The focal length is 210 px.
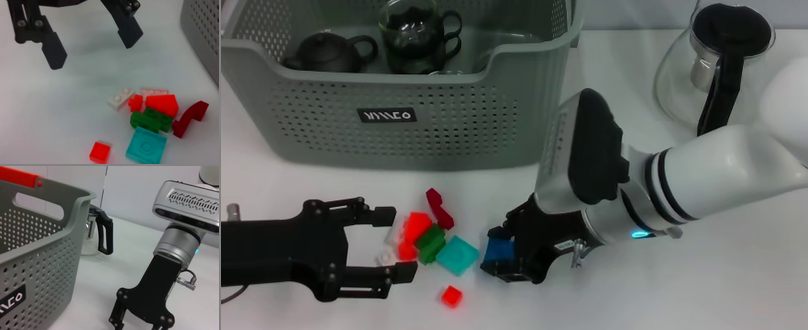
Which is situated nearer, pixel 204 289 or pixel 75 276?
pixel 75 276

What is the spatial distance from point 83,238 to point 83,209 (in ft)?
0.173

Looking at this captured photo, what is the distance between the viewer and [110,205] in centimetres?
91.8

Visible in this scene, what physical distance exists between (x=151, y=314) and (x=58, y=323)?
14.6 centimetres

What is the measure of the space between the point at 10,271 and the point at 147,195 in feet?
2.458

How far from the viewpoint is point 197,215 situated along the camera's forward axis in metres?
0.256

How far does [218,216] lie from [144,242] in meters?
0.461

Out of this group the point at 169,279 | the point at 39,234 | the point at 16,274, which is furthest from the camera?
the point at 39,234

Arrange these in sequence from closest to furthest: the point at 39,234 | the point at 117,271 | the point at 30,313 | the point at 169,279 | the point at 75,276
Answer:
the point at 30,313 < the point at 169,279 < the point at 75,276 < the point at 39,234 < the point at 117,271

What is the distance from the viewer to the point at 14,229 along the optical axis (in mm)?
405

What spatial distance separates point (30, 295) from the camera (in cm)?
22.9

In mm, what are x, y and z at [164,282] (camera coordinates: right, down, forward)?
(77, 44, 280)

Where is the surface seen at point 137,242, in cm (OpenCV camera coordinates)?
(10.0, -2.3, 69.3)

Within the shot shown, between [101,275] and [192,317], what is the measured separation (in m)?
0.199

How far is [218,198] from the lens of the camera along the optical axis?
248mm

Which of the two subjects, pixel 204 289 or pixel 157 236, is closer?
pixel 204 289

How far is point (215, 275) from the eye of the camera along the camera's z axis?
0.586 m

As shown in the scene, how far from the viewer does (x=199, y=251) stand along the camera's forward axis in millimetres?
735

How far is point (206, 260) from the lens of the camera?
672mm

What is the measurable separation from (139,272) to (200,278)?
169 mm

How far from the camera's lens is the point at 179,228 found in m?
0.299

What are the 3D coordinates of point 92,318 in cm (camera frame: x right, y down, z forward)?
(-2.4, 11.5, 34.6)

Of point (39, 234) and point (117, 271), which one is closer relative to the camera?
point (39, 234)
